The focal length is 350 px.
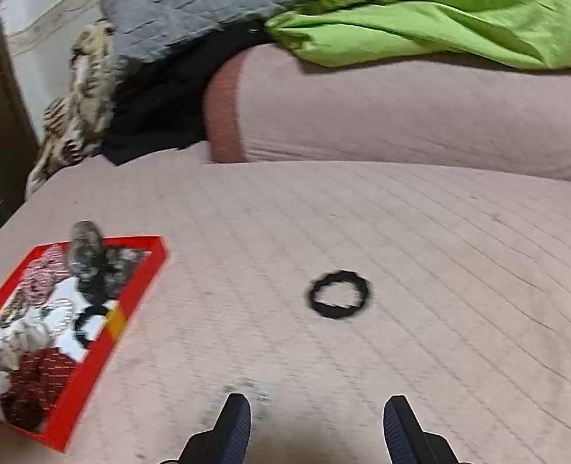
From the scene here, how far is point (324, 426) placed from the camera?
0.217m

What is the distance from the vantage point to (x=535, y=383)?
0.205 metres

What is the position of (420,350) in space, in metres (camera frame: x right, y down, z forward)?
(0.109, 0.092, 0.257)

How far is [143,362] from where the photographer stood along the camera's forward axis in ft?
0.947

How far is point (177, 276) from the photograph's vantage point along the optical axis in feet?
1.262

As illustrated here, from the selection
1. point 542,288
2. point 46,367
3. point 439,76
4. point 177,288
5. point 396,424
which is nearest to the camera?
point 396,424

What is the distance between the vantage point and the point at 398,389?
232 millimetres

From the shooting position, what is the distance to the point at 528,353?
230 millimetres

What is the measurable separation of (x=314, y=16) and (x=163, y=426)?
629mm

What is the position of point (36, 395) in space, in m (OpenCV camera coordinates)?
(-0.224, 0.125, 0.227)

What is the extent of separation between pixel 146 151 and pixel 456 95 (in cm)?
62.2

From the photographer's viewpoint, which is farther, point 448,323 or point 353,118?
point 353,118

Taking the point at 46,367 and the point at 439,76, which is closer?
the point at 46,367

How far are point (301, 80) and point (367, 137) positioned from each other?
154mm

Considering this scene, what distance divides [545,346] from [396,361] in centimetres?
13.8

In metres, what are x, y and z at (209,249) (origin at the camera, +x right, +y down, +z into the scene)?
(-0.091, 0.019, 0.418)

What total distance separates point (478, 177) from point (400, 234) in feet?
0.707

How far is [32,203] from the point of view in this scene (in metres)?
0.740

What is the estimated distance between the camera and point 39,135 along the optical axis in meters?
1.084

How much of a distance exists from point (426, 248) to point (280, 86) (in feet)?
1.319

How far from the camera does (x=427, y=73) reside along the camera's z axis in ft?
1.693

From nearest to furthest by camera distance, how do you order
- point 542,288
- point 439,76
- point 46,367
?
point 46,367
point 542,288
point 439,76

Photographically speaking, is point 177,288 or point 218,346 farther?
point 177,288
